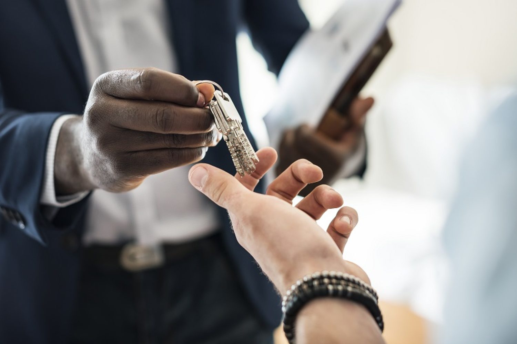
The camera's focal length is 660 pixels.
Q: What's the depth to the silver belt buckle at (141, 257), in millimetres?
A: 659 millimetres
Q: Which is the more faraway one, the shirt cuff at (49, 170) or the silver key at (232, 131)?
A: The shirt cuff
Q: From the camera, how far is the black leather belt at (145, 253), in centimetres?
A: 65.9 centimetres
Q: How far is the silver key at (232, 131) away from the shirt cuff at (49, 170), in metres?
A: 0.169 metres
